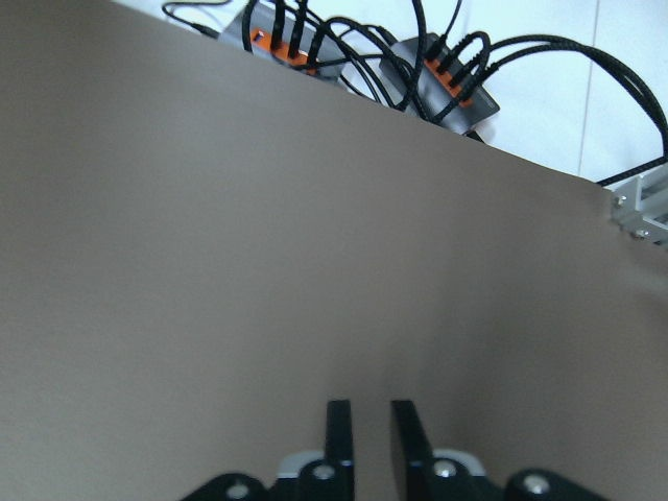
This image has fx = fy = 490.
* **camera range to the spot at pixel x=590, y=203:** 32.8 centimetres
* **camera range to the spot at pixel x=564, y=206:** 32.3 centimetres
* **camera range to the spot at pixel x=569, y=332:** 29.6 centimetres
* **camera range to the spot at pixel x=265, y=356:** 25.6 centimetres
* **camera range to the spot at pixel x=407, y=159:** 31.5 centimetres
* **camera range to the spot at pixel x=566, y=156:** 43.3 centimetres
